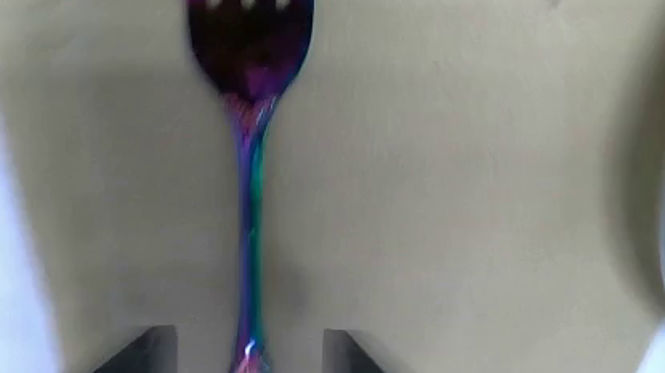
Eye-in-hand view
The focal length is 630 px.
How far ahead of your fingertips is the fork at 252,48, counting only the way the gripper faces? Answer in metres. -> 0.043 m.
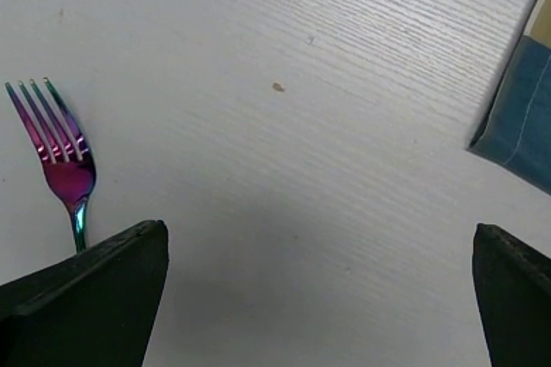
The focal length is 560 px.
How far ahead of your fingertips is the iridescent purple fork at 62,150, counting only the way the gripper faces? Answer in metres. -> 0.108 m.
